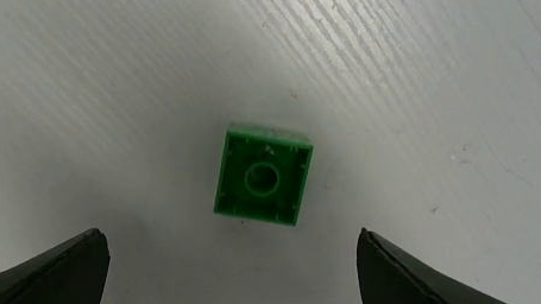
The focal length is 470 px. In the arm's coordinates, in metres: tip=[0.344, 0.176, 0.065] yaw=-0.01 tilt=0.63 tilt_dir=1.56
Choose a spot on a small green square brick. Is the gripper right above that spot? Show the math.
Small green square brick: at (265, 160)
Going straight down, the gripper lands at: (234, 214)
Gap right in the picture ≈ 0.011 m
Gap up in the picture ≈ 0.021 m
Picture right, in the arm's axes = (cos(yaw), sin(yaw)) = (cos(-0.01), sin(-0.01)) = (1.000, -0.010)
Picture up, in the arm's axes = (-sin(yaw), cos(yaw)) = (0.010, 1.000)
Move = gap right * picture right + gap up * picture up = 0.011 * (1.000, -0.010) + 0.021 * (0.010, 1.000) = (0.011, 0.021) m
New position = tip + move = (0.344, 0.176) + (0.011, 0.021) = (0.355, 0.197) m
Distance to move = sqrt(0.011^2 + 0.021^2) = 0.024 m
Lined up (within 0.02 m)? 0.024 >= 0.02, so no
